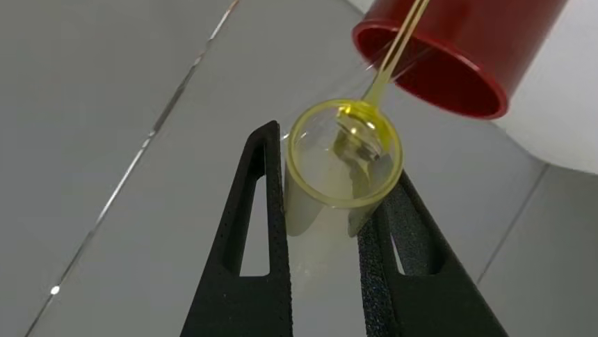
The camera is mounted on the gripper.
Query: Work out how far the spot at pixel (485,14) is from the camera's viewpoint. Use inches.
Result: ~7.5 in
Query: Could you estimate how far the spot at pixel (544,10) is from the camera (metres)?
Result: ~0.198 m
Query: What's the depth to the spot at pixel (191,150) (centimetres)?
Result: ~40.2 cm
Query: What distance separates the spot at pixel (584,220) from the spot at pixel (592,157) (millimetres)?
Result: ~190 mm
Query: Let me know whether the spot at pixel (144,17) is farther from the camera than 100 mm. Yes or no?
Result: yes
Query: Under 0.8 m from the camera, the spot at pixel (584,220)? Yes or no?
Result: yes
